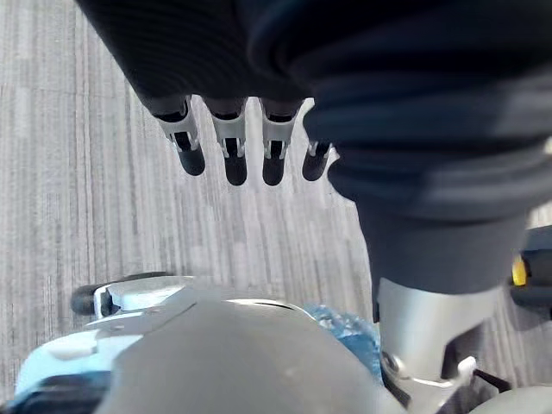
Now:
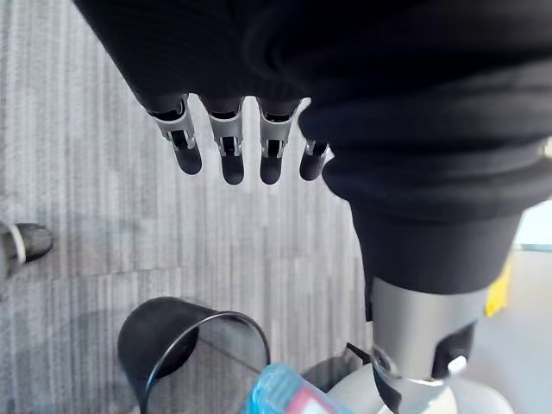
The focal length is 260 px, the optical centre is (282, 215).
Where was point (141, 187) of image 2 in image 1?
[231, 216]
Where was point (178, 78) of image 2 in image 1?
on the gripper
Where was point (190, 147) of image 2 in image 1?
on the gripper
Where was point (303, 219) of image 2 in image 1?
hidden
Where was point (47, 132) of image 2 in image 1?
[163, 182]
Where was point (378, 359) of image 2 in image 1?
on the gripper
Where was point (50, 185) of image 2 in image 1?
[168, 222]
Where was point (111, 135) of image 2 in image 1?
[206, 177]
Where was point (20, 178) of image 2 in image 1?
[148, 219]
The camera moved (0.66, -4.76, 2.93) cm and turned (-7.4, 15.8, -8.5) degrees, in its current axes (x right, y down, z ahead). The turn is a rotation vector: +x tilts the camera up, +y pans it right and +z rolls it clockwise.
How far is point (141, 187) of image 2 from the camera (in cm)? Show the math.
In image 1: (231, 216)
Lens distortion: small
Corrected for the turn = (231, 216) rotated by (7.4, -15.8, 8.5) degrees = (152, 166)
Parallax in y = 166 - 187 = -21 px
Pixels from centre = 166 - 215 = -49 px
Depth = (focal length * move down - pixels from centre * move ahead) / parallax = (260 * (-4.76) - (-49) * 2.93) / (-21) = (-1237.6 - (-143.57)) / (-21) = -1094.03 / (-21) = 52.1 cm
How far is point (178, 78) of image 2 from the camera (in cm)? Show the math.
In image 1: it moves with the camera, so can't triangulate
Depth ≈ 7.4 cm
